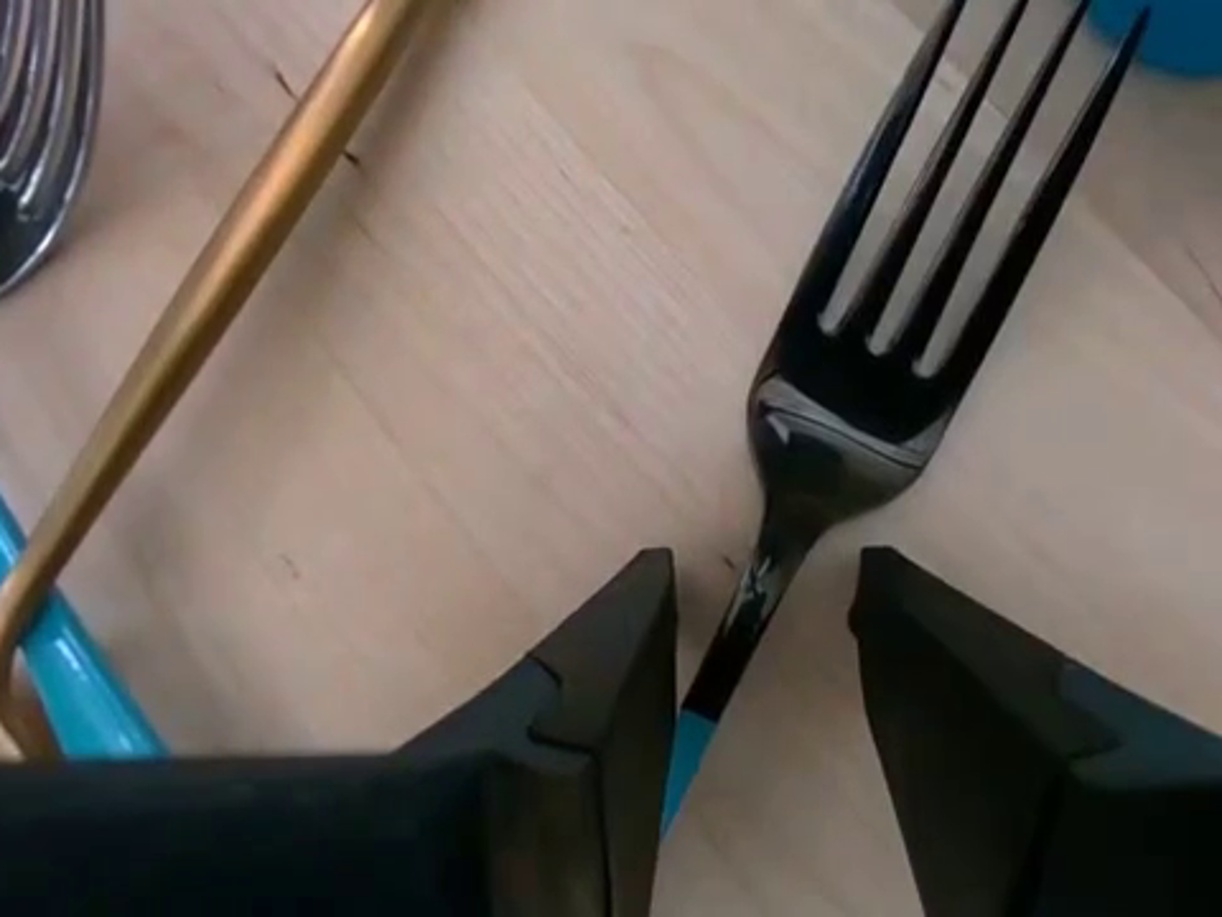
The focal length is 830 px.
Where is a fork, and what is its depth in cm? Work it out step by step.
Location: (849, 406)
Opposite edges: (767, 352), (940, 438)
Apparent span = √((940 − 767)² + (438 − 352)²) = 193 px
Physical span ≈ 2.3 cm
Distance from the camera = focal length × physical span ÷ apparent span = 830 × 2.3 ÷ 193 = 9.9 cm
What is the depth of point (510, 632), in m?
0.106
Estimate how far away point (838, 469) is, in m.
0.100
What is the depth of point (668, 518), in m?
0.106
